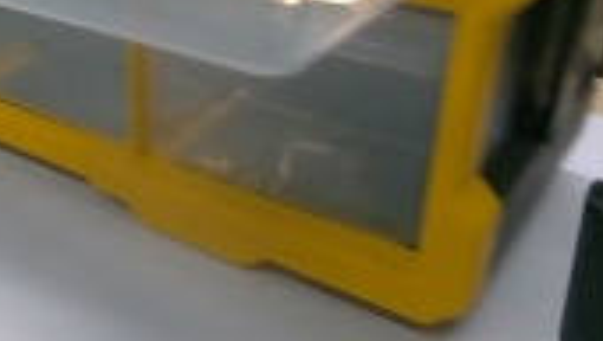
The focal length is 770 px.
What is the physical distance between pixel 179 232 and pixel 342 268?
68 mm

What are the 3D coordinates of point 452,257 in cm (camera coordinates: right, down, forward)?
(4.3, 2.6, 24.7)

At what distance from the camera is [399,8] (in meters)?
0.226

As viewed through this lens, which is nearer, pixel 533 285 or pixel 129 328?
pixel 129 328

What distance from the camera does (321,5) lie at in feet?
0.564

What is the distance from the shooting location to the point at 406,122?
25.4 cm

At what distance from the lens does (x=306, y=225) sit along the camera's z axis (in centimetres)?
27.3

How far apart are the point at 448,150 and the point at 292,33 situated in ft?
0.281

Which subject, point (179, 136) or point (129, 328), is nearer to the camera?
point (129, 328)

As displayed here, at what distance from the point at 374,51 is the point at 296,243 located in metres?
0.074

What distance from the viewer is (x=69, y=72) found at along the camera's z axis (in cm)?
32.0

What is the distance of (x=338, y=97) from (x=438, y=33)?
0.049m

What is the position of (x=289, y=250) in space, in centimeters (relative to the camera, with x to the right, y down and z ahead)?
(-0.5, 2.8, 27.5)

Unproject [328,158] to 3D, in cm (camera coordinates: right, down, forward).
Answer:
(0.8, -0.4, 27.5)

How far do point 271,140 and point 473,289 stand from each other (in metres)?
0.084

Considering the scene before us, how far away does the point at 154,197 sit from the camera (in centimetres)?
29.7

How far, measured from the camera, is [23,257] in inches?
11.07

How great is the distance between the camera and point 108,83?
309mm

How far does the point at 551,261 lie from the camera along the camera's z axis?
0.309m

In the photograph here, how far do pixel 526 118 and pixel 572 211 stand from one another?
0.245 ft
